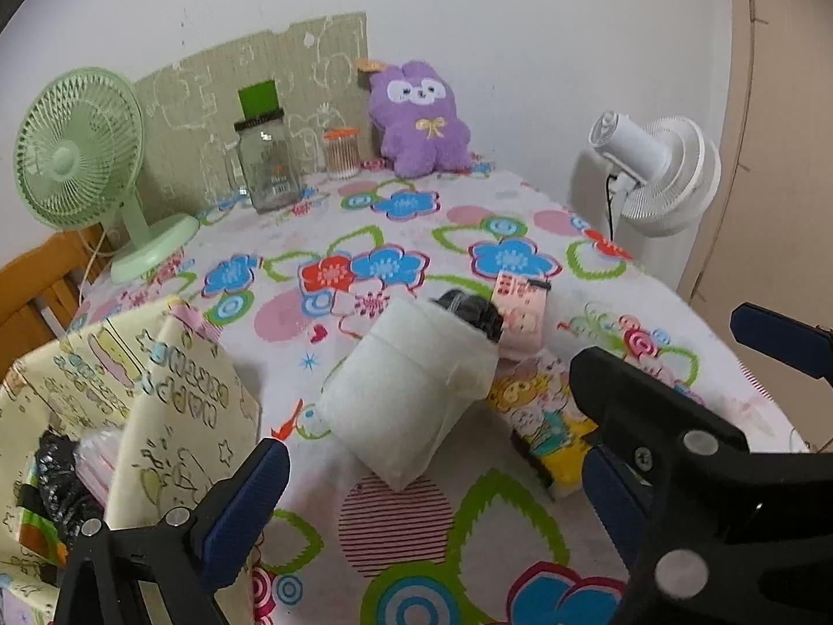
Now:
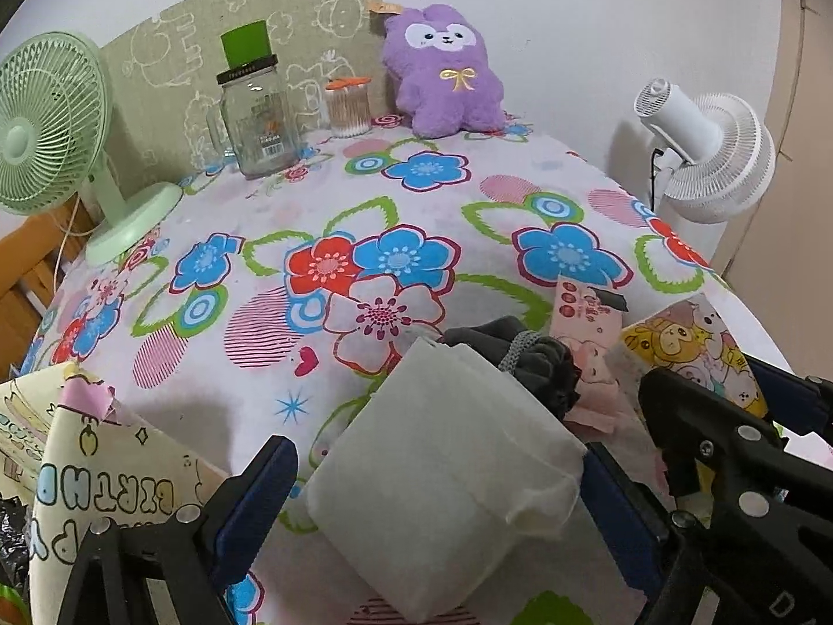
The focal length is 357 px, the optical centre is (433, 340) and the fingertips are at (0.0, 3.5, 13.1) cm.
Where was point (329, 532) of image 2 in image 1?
[336, 427]
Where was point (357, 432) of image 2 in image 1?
[355, 355]
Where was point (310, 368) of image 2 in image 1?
[321, 337]
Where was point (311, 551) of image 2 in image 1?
[321, 450]
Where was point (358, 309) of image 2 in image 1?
[355, 299]
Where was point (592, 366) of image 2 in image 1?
[520, 324]
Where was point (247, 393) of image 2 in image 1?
[274, 357]
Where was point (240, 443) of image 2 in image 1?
[269, 389]
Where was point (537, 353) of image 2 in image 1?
[470, 302]
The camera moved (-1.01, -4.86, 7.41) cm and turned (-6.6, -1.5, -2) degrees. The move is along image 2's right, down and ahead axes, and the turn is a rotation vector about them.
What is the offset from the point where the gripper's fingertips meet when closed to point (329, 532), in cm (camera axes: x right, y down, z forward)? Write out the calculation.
In image 1: (336, 427)
Lens distortion: too large to triangulate
Depth ≈ 11.3 cm
Right of the camera ≈ -3.8 cm
Down from the camera ≈ 7.0 cm
Offset = (right, down, depth) - fingertips = (-3.8, 7.0, 11.3) - (0.0, 3.5, 13.1) = (-3.8, 3.5, -1.8) cm
Between the fingers? no
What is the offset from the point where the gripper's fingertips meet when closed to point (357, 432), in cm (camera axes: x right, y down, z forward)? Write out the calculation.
In image 1: (355, 355)
Lens distortion: small
With the camera's turn undone = (355, 355) rotated by (6.6, 1.5, 2) degrees = (365, 311)
Shift in y = 311 - 432 = -121 px
Pixels from centre = 311 - 340 = -29 px
Depth = (focal length * move down - pixels from centre * move ahead) / shift = (357 * (-4.86) - (-29) * 7.41) / (-121) = (-1735.02 - (-214.89)) / (-121) = -1520.13 / (-121) = 12.6 cm
Right of the camera ≈ -2.8 cm
Down from the camera ≈ 3.4 cm
Offset = (right, down, depth) - fingertips = (-2.8, 3.4, 12.6) - (0.0, 3.5, 13.1) = (-2.8, -0.1, -0.5) cm
Between the fingers? maybe
